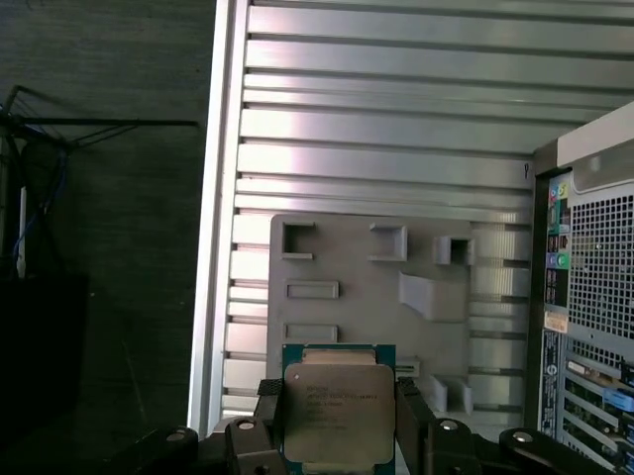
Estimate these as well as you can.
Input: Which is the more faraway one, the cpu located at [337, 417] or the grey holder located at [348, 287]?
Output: grey holder
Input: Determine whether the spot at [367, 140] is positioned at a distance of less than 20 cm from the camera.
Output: No.
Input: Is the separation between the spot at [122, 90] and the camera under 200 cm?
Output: Yes.
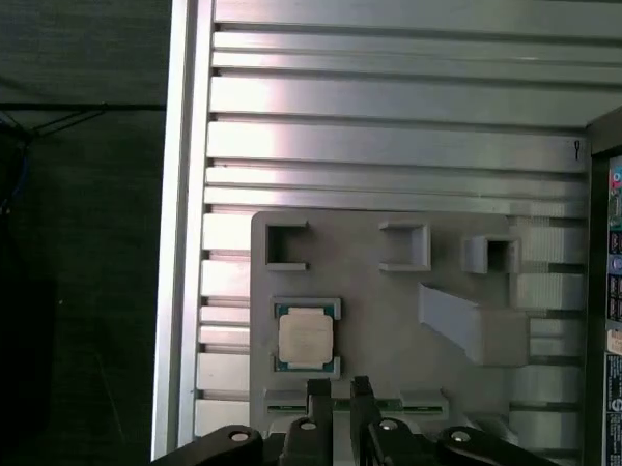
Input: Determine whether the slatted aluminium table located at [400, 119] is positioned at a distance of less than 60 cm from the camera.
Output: Yes.
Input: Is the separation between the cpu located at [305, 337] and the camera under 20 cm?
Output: No.
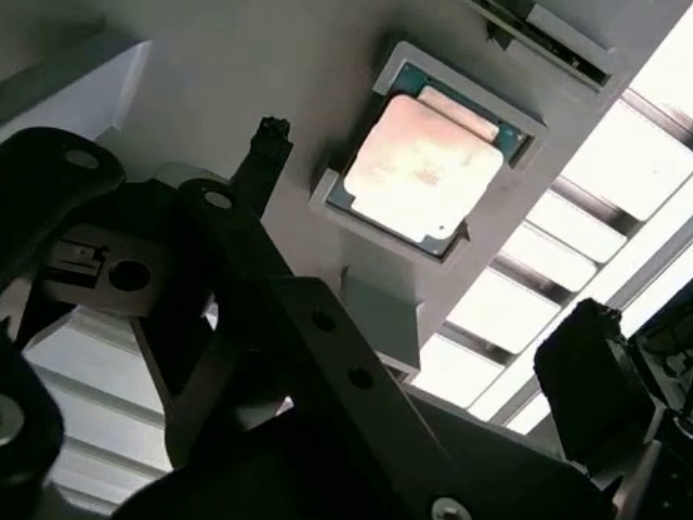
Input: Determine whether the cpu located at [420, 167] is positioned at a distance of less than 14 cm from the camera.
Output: No.
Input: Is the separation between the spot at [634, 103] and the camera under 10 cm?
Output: No.
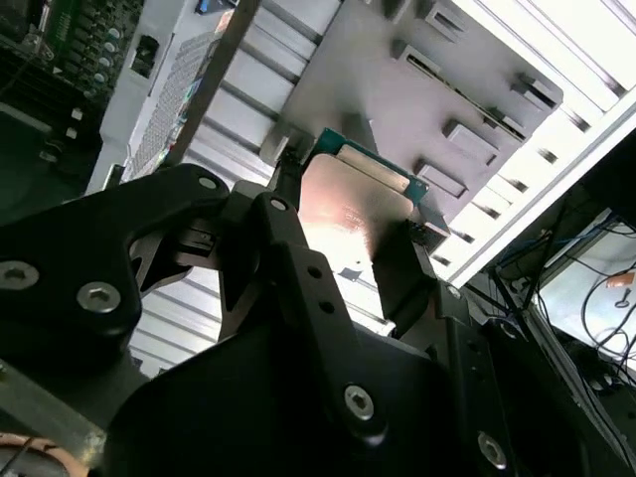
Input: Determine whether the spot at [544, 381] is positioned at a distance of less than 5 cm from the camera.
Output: No.
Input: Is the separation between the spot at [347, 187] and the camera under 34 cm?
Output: Yes.
